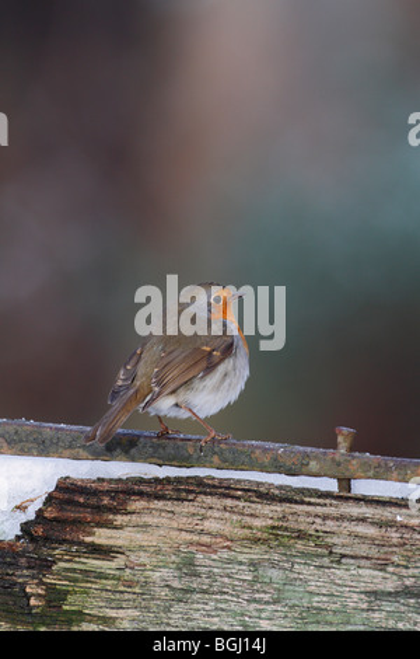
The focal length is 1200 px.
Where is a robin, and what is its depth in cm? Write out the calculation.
Position in the image: (182, 370)
Edges: (86, 442), (240, 296)
Size in the image = √((240 - 86)² + (442 - 296)²) = 212 px
Real size ≈ 12.5 cm
Depth = focal length × real size / size in the image = 1200 × 12.5 / 212 = 70.8 cm
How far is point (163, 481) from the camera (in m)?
0.538
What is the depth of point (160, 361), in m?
0.700
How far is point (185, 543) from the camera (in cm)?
52.4
